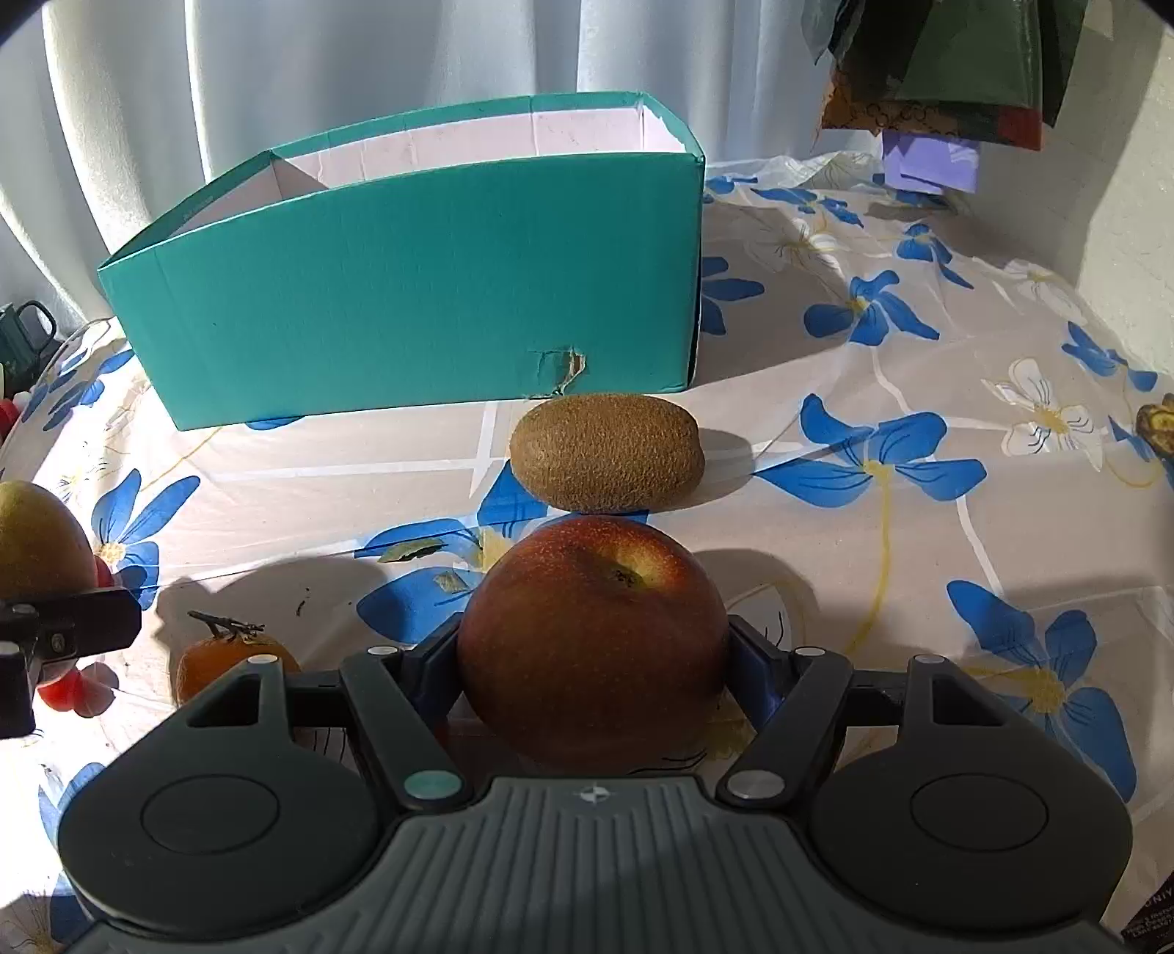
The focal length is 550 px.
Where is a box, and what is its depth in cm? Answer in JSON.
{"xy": [499, 246], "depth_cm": 18.5}
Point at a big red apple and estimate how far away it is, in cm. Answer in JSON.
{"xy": [593, 637], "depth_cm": 9.9}
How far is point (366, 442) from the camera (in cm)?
22.8
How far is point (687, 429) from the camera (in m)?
0.183
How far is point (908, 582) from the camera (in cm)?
17.0
